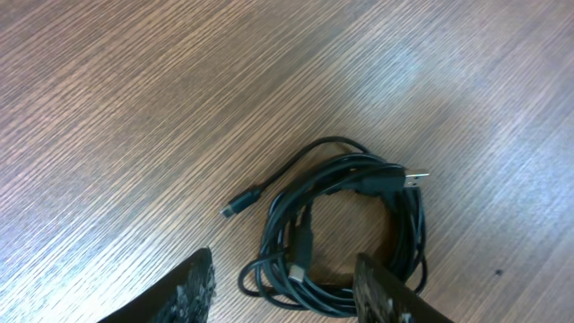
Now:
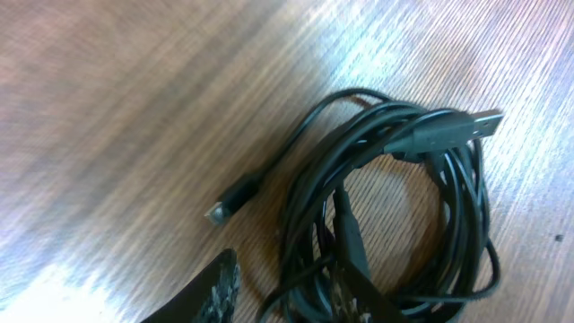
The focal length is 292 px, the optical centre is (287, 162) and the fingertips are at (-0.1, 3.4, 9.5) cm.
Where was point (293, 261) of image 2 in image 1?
[264, 252]
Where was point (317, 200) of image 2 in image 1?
[287, 215]
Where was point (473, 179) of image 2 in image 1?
[415, 215]
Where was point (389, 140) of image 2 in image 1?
[343, 182]
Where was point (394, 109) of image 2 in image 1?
[356, 159]
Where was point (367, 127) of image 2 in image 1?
[333, 169]
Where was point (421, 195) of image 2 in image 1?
[379, 220]
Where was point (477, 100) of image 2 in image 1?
[443, 152]
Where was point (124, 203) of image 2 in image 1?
[172, 196]
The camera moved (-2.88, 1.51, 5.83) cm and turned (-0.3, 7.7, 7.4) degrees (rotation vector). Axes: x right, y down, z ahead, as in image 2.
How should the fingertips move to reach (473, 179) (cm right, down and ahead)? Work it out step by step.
Match in image 1: (415, 215)
Lens distortion: small
With the camera's turn undone = (415, 215) rotated by (0.3, -7.7, -7.4) degrees = (376, 197)
Shift in x = 376 - 473 = -97 px
Pixels from centre = 376 - 287 = 89 px
Depth = (focal length · move right - pixels from centre · move ahead) / shift = (292 · (-2.88) - 89 · 5.83) / (-97) = (-840.96 - 518.87) / (-97) = -1359.83 / (-97) = 14.0 cm
Right of the camera ≈ 9.1 cm
Down from the camera ≈ 0.9 cm
From the fingertips = (right, down, depth) - fingertips = (9.1, 0.9, 14.0) - (-0.1, 3.4, 9.5) = (9.2, -2.5, 4.5) cm
If I closed now, would that point be between the fingertips? no
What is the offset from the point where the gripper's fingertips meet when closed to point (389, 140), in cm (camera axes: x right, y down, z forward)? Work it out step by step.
Match in image 1: (343, 182)
Lens distortion: small
With the camera's turn undone = (343, 182) rotated by (0.3, -7.7, -7.4) degrees = (305, 175)
Shift in x = 305 - 389 = -84 px
Pixels from centre = 305 - 287 = 18 px
Depth = (focal length · move right - pixels from centre · move ahead) / shift = (292 · (-2.88) - 18 · 5.83) / (-84) = (-840.96 - 104.94) / (-84) = -945.9 / (-84) = 11.3 cm
Right of the camera = (x - centre x) · depth / focal length = (389 - 287) · 11.3 / 292 = 3.9 cm
Down from the camera = (y - centre y) · depth / focal length = (140 - 162) · 11.3 / 292 = -0.9 cm
From the fingertips = (right, down, depth) - fingertips = (3.9, -0.9, 11.3) - (-0.1, 3.4, 9.5) = (4.0, -4.3, 1.8) cm
If I closed now, would that point be between the fingertips? no
